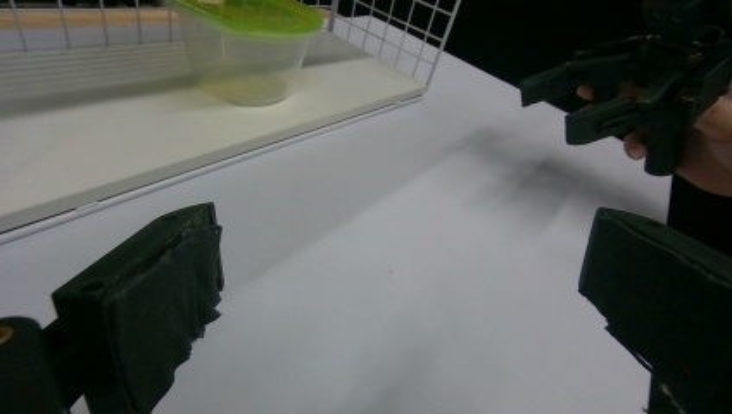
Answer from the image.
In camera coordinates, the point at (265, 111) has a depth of 28.6 centimetres.
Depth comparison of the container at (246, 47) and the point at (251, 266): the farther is the container at (246, 47).
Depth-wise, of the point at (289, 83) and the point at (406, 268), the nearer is the point at (406, 268).
